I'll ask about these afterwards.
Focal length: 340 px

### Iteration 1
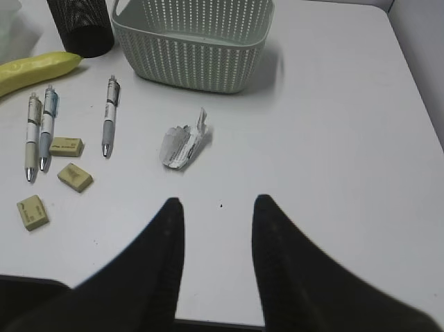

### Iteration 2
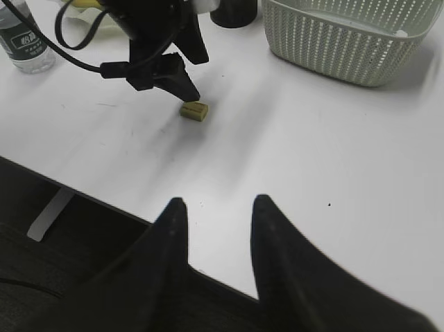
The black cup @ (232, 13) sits 20 inches from the camera.
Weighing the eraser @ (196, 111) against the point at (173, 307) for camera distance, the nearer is the point at (173, 307).
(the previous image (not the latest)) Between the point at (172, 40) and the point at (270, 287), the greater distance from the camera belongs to the point at (172, 40).
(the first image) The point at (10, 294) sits 12 inches from the camera.
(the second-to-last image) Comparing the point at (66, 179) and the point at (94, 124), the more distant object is the point at (94, 124).
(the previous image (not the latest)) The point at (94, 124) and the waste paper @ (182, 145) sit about 5 inches from each other.
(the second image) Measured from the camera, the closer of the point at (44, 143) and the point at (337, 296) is the point at (337, 296).
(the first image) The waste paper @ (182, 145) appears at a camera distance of 16 inches.
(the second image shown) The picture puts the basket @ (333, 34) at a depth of 15 inches.
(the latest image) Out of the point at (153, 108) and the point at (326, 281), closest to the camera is the point at (326, 281).
